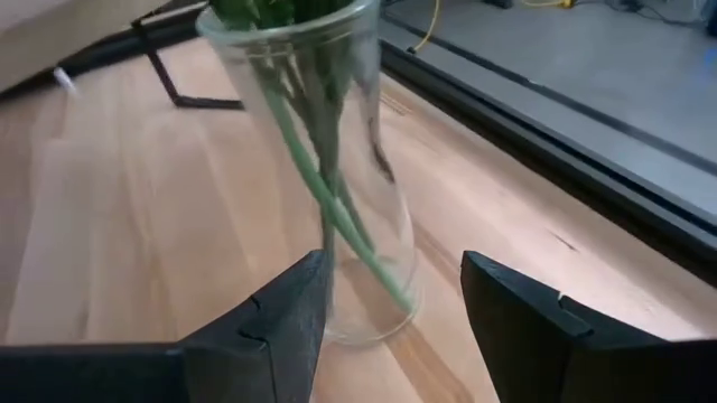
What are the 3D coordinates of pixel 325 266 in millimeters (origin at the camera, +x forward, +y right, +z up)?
(98, -11, -18)

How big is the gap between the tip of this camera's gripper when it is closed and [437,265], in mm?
91

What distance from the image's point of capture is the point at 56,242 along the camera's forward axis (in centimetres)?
25.0

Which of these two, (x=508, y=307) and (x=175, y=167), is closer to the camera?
(x=508, y=307)

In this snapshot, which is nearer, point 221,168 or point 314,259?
point 314,259

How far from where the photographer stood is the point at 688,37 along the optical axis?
1.950 metres

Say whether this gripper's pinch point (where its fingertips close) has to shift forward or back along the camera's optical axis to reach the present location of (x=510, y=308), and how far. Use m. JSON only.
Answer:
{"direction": "back", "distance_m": 0.033}

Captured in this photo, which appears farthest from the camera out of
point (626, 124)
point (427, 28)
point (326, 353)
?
point (427, 28)

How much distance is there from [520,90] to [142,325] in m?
1.967

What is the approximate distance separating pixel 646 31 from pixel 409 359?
2.696 m

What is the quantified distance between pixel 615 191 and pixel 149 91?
0.455 metres

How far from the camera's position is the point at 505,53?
6.926 feet

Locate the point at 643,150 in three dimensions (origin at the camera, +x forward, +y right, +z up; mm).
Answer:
(1410, 1094, 201)

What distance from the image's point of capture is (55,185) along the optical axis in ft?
0.988

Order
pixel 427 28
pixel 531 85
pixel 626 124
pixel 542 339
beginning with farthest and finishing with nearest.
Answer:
pixel 427 28
pixel 531 85
pixel 626 124
pixel 542 339

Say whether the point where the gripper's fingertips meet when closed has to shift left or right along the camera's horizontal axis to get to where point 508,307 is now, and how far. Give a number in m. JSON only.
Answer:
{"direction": "right", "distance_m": 0.020}

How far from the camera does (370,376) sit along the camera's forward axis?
0.159 m

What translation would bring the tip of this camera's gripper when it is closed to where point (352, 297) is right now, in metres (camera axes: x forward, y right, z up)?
(0.078, -0.017, -0.031)

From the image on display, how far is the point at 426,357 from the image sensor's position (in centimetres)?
16.1

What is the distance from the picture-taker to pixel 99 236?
249mm

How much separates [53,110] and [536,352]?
0.535 metres

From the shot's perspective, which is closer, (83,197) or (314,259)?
(314,259)

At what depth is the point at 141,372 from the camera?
0.115 feet

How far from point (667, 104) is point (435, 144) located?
6.180 feet

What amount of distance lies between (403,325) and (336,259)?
0.053 m

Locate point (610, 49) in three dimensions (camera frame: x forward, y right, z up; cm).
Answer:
(198.4, 135.4, 84.1)

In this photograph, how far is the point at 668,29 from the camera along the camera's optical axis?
2.037m
